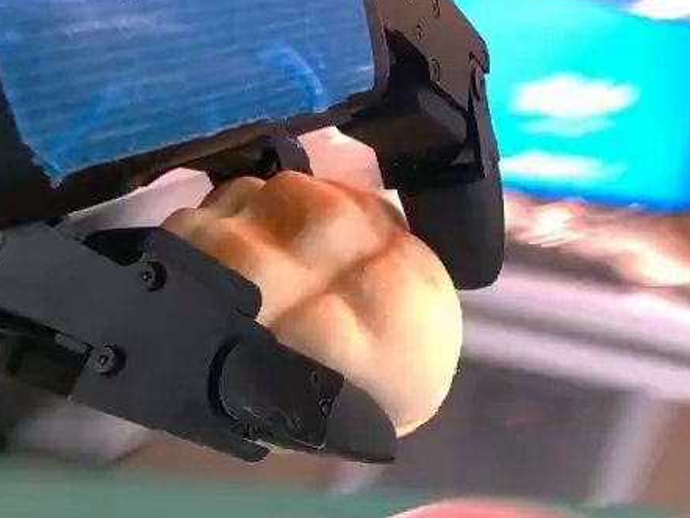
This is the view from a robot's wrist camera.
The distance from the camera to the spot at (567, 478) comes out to one hundred twenty-six centimetres.
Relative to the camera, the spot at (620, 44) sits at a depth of one hundred nine centimetres.
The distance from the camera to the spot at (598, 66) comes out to one hundred eleven centimetres.
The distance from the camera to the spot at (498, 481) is one hundred twenty-eight centimetres.
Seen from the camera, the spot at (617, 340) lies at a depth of ninety-eight centimetres.
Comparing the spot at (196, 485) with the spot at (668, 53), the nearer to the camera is the spot at (196, 485).
